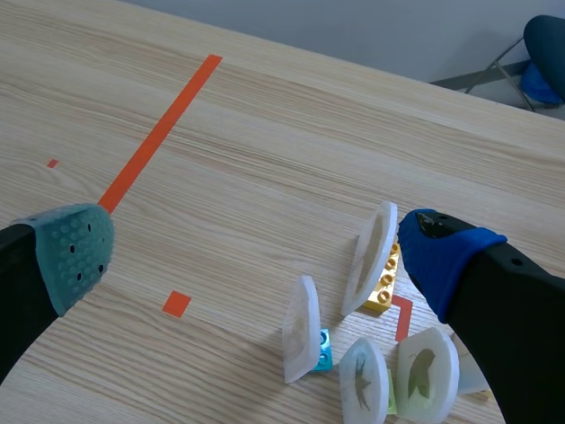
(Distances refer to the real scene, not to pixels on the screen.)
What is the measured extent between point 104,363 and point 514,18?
1.480 metres

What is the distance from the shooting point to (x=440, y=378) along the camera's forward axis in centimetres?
23.0

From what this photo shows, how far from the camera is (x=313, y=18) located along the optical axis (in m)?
1.113

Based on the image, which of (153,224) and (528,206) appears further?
(528,206)

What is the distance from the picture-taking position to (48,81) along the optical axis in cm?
45.0

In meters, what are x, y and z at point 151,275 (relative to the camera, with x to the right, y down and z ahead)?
(-0.124, 0.060, 0.333)

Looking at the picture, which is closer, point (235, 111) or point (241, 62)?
point (235, 111)

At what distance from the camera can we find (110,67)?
46.8 centimetres

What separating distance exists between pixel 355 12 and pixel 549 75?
2.085ft

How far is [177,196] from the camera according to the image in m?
0.377

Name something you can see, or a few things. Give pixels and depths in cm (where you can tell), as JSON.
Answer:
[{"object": "blue brick", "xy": [326, 348]}, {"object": "smaller plate", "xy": [302, 327]}, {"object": "tall plate", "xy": [375, 246], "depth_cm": 27.6}, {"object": "yellow brick", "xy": [383, 284]}]

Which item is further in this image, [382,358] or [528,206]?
[528,206]

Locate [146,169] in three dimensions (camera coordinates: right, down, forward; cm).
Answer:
(-15.1, -4.8, 39.2)

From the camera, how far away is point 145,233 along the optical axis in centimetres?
35.4

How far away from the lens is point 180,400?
0.284 metres

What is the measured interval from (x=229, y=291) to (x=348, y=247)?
12.6 cm

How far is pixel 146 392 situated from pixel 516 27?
1.499 meters

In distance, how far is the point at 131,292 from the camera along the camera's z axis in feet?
1.065
